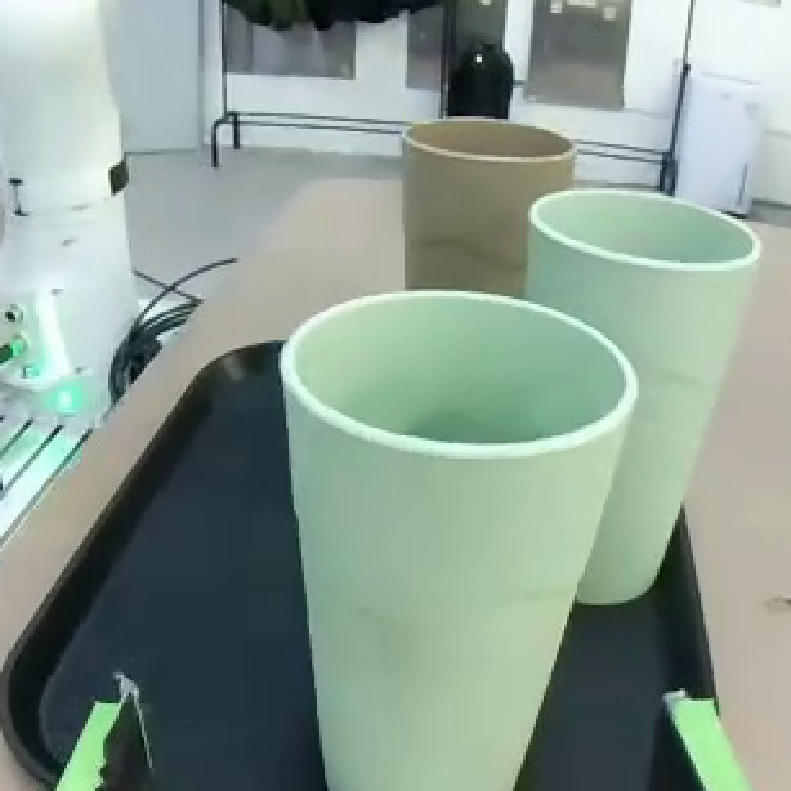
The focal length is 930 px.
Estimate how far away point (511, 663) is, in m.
0.236
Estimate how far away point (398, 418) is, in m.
0.272
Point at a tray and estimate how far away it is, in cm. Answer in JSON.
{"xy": [179, 596], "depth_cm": 38.3}
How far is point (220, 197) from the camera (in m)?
3.595
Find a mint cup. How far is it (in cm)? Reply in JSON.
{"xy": [454, 416], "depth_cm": 27.3}
